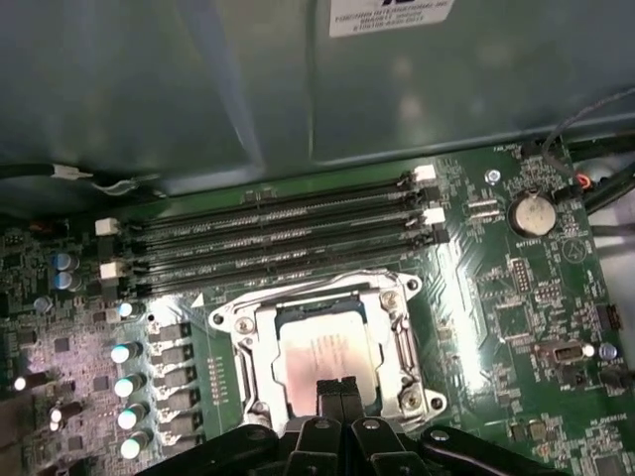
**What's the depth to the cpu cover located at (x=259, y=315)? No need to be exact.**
Approximately 18 cm.

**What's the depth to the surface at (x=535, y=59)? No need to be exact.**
Approximately 13 cm.

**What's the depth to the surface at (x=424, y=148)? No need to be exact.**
Approximately 19 cm.

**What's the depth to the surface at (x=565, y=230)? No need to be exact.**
Approximately 20 cm.

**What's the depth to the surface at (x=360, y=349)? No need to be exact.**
Approximately 18 cm.

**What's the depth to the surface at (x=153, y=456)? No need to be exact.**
Approximately 18 cm.

